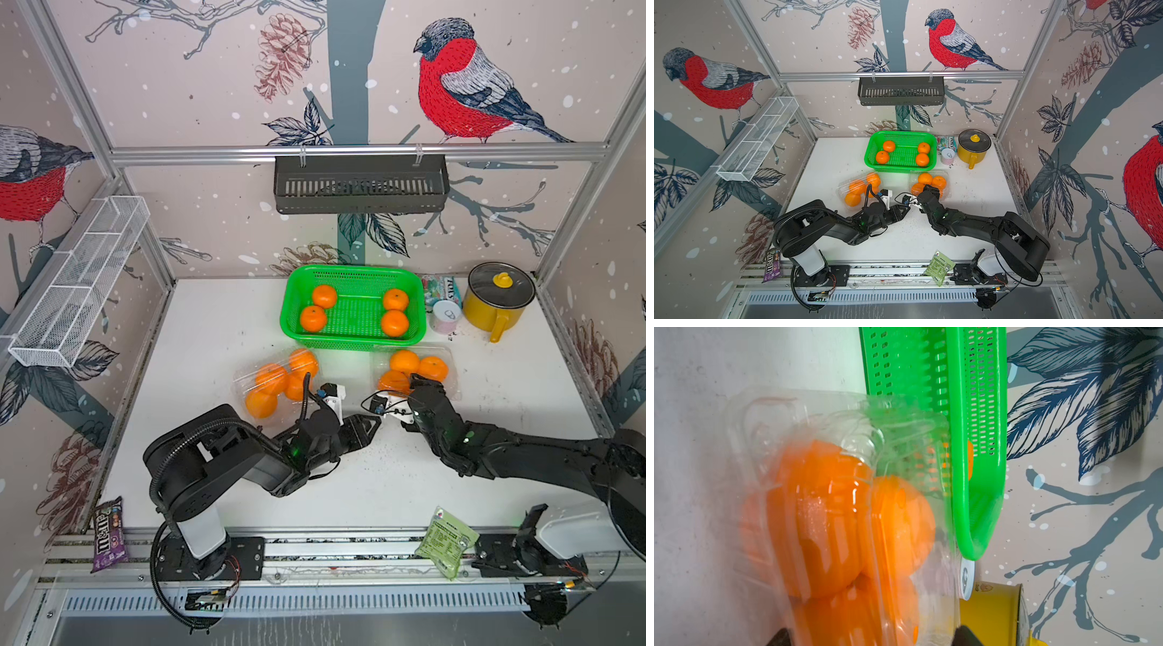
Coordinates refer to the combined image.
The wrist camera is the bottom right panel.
- farthest of the spot at pixel column 874, row 388 and the spot at pixel column 675, row 462: The spot at pixel column 874, row 388
- proximity winner the green basket at column 974, row 434 vs the spot at pixel column 939, row 344: The spot at pixel column 939, row 344
- the spot at pixel column 1087, row 608 or the yellow pot at column 990, row 607 in front: The yellow pot at column 990, row 607
- straight-line distance the spot at pixel column 799, row 636 to the green basket at column 974, row 434: 37.5 centimeters
- the yellow pot at column 990, row 607 to the spot at pixel column 675, row 462 dist: 39.5 centimeters
- measured depth of the spot at pixel column 799, row 636: 9.5 centimeters
- viewer distance to the spot at pixel column 1117, row 464: 46.6 centimeters
